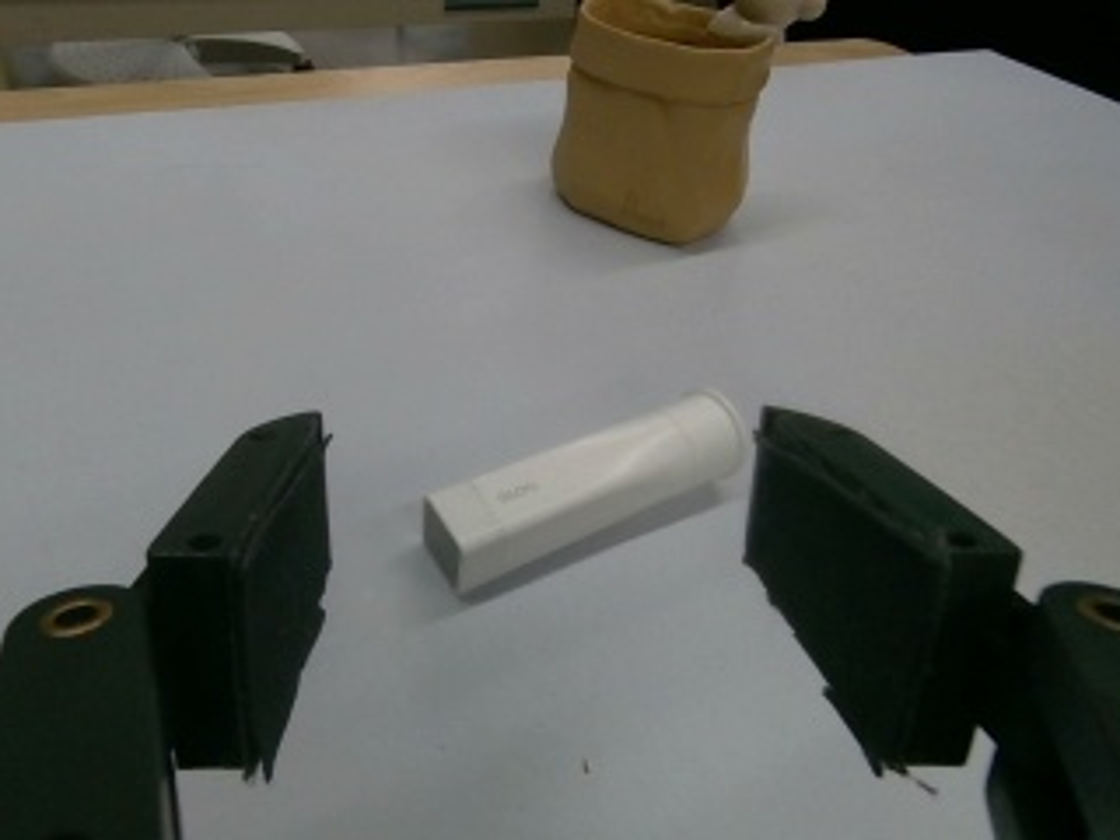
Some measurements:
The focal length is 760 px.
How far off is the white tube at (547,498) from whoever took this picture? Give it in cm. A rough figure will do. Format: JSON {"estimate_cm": 19}
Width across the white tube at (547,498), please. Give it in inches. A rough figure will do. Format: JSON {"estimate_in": 1}
